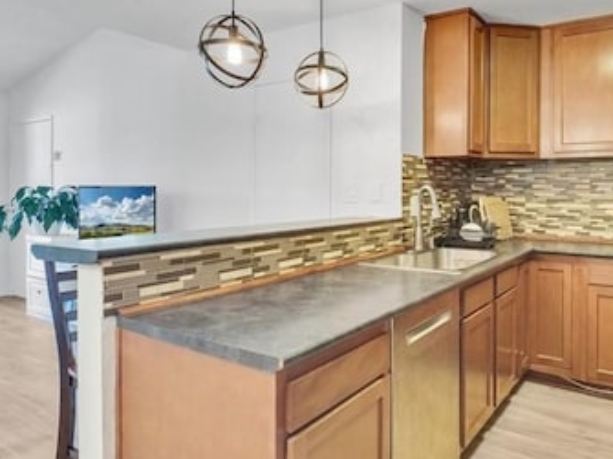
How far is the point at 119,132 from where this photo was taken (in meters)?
5.02

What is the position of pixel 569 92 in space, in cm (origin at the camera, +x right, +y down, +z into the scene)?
(174, -90, 283)

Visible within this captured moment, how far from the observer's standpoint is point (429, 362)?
1724 millimetres

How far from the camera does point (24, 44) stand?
17.0 ft

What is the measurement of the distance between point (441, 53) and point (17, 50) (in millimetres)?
4586

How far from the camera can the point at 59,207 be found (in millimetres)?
4922

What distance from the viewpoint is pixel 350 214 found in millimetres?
3062

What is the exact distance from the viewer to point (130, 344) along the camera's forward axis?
145 centimetres

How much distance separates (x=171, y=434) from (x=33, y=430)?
1817 millimetres

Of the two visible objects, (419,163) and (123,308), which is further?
(419,163)

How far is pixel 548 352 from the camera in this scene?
2779 mm

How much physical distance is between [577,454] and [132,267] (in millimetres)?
2088

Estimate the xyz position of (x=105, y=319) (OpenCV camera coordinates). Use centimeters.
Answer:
(-55, 25, 147)

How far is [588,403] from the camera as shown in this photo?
2584 mm

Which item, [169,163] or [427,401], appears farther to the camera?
[169,163]

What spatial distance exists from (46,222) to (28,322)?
0.98 m

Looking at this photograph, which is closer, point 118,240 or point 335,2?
point 118,240

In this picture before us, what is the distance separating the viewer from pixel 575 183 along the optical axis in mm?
3117

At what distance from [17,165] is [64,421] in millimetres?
5102

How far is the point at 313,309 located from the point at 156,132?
12.1 feet

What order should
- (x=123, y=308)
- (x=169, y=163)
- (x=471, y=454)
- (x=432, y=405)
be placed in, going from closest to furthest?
(x=123, y=308) < (x=432, y=405) < (x=471, y=454) < (x=169, y=163)

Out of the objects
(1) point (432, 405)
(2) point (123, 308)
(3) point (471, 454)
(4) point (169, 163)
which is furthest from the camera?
(4) point (169, 163)

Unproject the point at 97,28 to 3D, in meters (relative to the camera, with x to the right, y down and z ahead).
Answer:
(-2.06, -2.07, 5.02)
